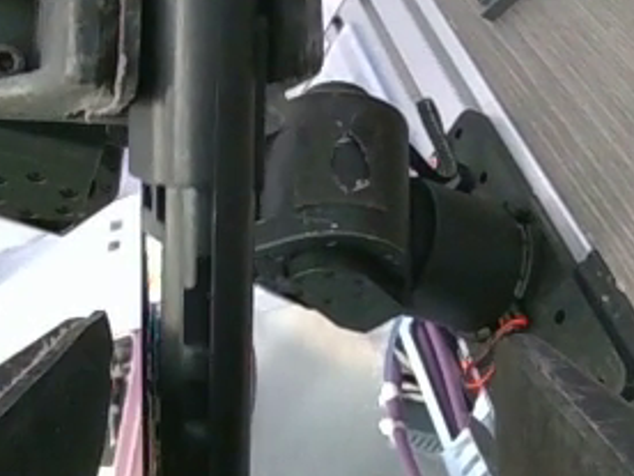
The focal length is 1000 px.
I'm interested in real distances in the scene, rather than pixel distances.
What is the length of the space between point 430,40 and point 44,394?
0.521 metres

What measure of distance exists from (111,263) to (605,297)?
217mm

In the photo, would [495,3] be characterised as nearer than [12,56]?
No

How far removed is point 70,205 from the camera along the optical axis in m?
0.335

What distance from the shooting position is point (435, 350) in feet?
1.707

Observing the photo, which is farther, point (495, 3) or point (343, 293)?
point (495, 3)

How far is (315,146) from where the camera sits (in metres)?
0.394

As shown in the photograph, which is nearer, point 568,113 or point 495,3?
point 568,113

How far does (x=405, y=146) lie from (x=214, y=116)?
30.5 centimetres

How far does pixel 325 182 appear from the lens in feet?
1.266

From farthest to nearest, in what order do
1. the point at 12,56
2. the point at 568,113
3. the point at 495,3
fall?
the point at 495,3 → the point at 568,113 → the point at 12,56

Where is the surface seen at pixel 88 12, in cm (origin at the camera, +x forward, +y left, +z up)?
(11.3, 2.6, 2.6)

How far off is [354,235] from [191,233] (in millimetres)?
266

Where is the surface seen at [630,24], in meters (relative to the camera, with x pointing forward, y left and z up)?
(0.454, -0.144, 0.098)

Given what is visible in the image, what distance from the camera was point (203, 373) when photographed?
0.115m

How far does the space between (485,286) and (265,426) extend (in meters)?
0.265

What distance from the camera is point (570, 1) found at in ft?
1.628

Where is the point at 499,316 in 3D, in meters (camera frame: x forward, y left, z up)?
(0.451, -0.083, -0.035)

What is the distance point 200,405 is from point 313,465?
1.612 feet

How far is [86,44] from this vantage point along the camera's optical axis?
0.113m

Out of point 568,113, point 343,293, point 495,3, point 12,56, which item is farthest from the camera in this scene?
point 495,3

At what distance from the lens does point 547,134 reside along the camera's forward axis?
484 mm

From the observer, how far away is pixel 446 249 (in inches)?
16.77
